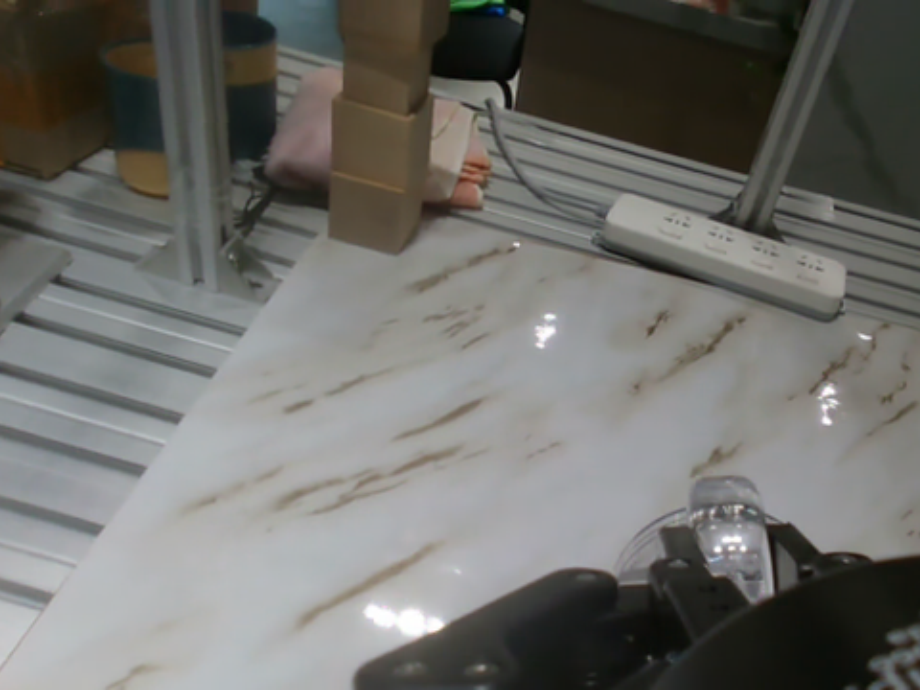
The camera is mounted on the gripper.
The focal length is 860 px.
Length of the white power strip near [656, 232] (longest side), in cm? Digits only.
21.8
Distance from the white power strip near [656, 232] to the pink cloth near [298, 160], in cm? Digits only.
31.4
